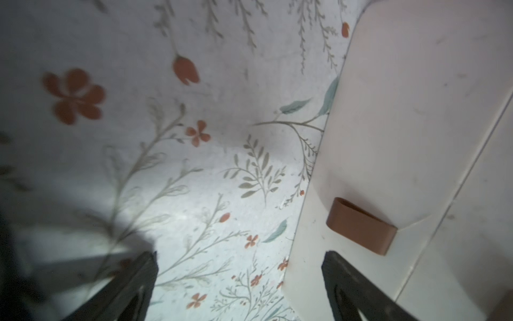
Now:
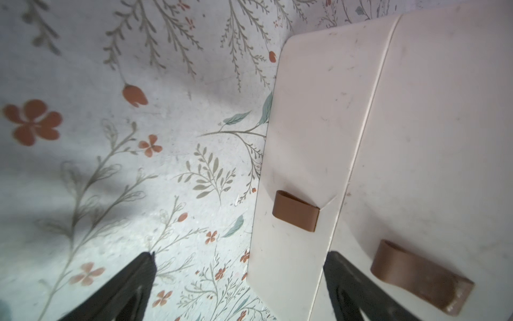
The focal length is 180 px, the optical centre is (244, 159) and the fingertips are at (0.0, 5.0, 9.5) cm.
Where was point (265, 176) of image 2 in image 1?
[318, 177]
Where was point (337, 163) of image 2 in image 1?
[438, 173]
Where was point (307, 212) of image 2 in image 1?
[379, 230]
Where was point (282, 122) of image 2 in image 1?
[349, 115]
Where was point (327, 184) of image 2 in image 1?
[414, 199]
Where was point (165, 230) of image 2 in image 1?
[206, 230]
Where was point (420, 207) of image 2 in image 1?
out of view
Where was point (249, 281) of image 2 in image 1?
[284, 290]
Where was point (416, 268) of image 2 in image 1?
out of view
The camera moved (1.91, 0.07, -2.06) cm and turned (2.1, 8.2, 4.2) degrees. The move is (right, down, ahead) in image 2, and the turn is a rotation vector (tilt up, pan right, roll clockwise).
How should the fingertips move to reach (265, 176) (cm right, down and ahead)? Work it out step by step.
In image 1: (318, 177)
Lens distortion: small
With the camera's turn undone = (318, 177) rotated by (-2.1, -8.2, -4.2) degrees = (291, 178)
Shift in x = 291 − 265 = 26 px
Pixels from centre = 291 − 244 = 47 px
Depth = (focal length × move right − pixels from centre × move ahead) ÷ shift = (180 × 1.91 − 47 × (-2.06)) ÷ 26 = (343.8 − (-96.82)) ÷ 26 = 440.62 ÷ 26 = 16.9 cm
Right of the camera = (x − centre x) × depth ÷ focal length = (265 − 244) × 16.9 ÷ 180 = 2.0 cm
Down from the camera = (y − centre y) × depth ÷ focal length = (176 − 159) × 16.9 ÷ 180 = 1.6 cm
Offset = (right, down, depth) − fingertips = (2.0, 1.6, 16.9) − (0.0, 5.0, 9.5) = (2.0, -3.4, 7.4) cm
Would the fingertips close on that exact spot? no
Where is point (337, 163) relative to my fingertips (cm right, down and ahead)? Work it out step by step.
In image 1: (438, 173)
Lens distortion: small
With the camera's turn undone = (438, 173) rotated by (-2.1, -8.2, -4.2) degrees = (390, 166)
Shift in x = 390 − 337 = 53 px
Pixels from centre = 390 − 244 = 146 px
Depth = (focal length × move right − pixels from centre × move ahead) ÷ shift = (180 × 1.91 − 146 × (-2.06)) ÷ 53 = (343.8 − (-300.76)) ÷ 53 = 644.56 ÷ 53 = 12.2 cm
Right of the camera = (x − centre x) × depth ÷ focal length = (337 − 244) × 12.2 ÷ 180 = 6.3 cm
Down from the camera = (y − centre y) × depth ÷ focal length = (163 − 159) × 12.2 ÷ 180 = 0.3 cm
Offset = (right, down, depth) − fingertips = (6.3, 0.3, 12.2) − (0.0, 5.0, 9.5) = (6.3, -4.7, 2.7) cm
Would the fingertips close on that exact spot? no
